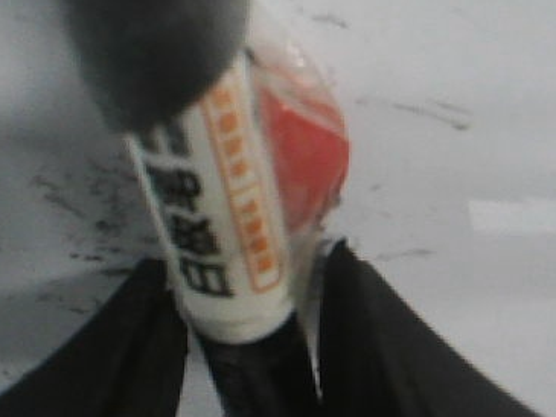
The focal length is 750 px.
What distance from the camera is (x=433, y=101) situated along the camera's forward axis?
10.8 cm

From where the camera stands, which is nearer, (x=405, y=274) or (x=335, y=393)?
(x=335, y=393)

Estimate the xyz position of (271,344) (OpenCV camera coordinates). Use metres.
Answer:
(-0.001, 0.018, 0.099)

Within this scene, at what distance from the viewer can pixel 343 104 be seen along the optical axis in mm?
107

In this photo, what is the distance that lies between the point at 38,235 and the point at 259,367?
0.04 meters

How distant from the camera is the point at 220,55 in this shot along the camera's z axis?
82mm

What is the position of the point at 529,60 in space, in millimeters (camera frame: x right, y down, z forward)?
(35, -21, 104)

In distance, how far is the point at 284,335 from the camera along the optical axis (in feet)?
0.33

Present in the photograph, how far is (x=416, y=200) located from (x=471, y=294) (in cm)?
2.4

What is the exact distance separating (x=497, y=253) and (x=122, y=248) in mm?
62

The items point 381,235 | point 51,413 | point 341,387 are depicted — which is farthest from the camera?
point 381,235

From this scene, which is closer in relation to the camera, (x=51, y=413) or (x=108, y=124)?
(x=51, y=413)

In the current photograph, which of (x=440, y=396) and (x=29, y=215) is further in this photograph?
(x=29, y=215)

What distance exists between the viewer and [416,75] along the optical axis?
105 millimetres

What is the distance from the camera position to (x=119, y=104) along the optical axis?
0.276ft

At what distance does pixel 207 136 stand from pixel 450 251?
2.35 inches

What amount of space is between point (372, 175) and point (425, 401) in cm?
4.4

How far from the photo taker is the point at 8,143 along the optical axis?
0.11m

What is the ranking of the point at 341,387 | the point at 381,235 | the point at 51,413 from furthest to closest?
1. the point at 381,235
2. the point at 341,387
3. the point at 51,413

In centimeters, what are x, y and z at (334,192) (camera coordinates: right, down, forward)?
(0.8, -0.2, 10.7)

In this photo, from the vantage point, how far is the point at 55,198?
0.382 ft

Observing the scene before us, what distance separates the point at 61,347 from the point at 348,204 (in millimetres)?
49

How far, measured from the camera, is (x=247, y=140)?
85 mm
